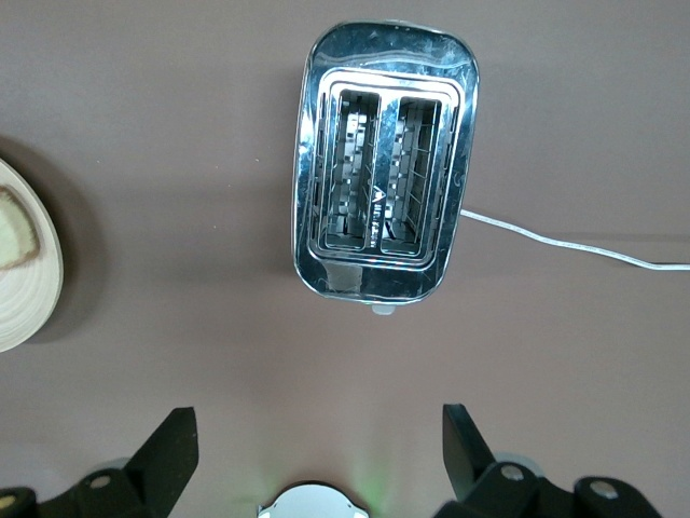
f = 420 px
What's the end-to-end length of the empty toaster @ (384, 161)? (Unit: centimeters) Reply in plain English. Around 24.6 centimeters, longest side.
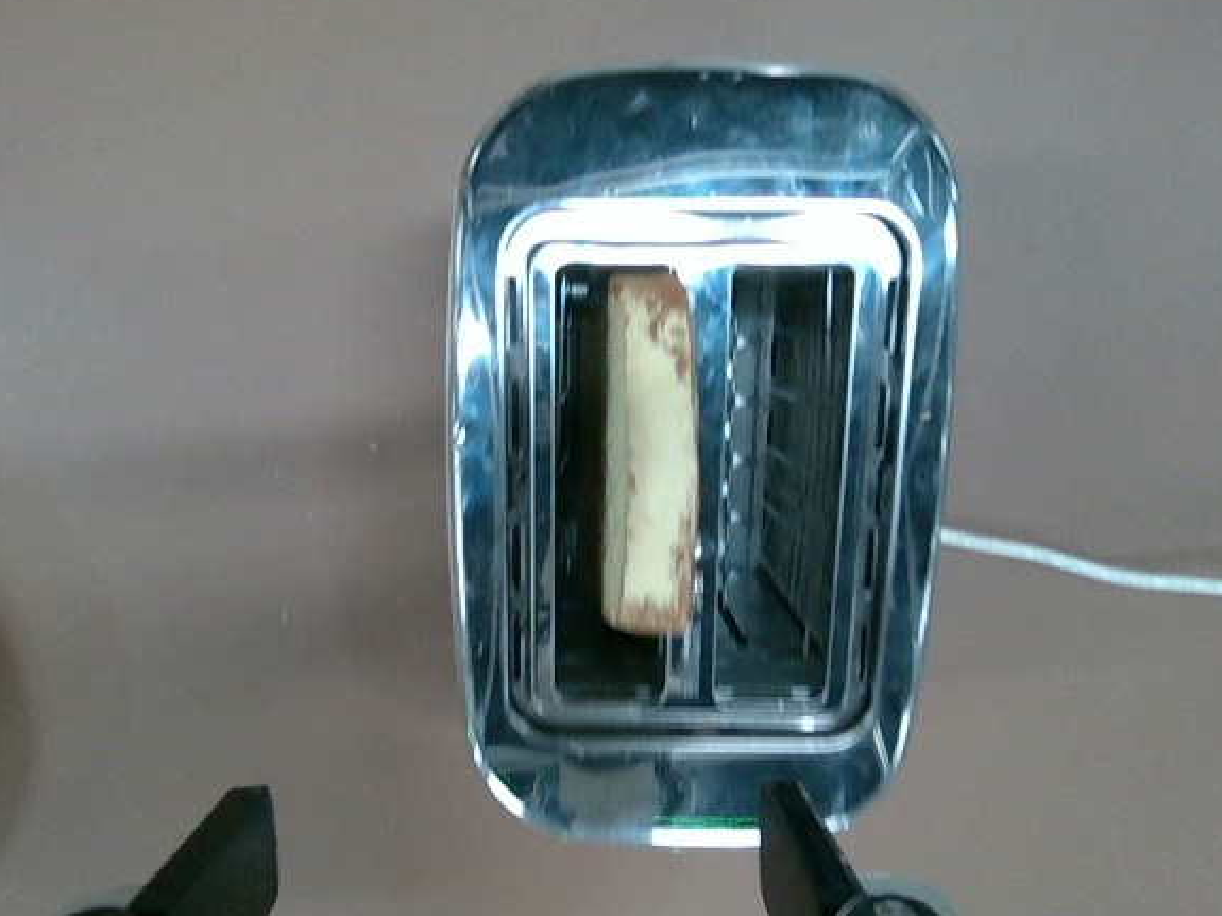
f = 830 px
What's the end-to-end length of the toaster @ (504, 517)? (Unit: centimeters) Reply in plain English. Around 24.4 centimeters, longest side.
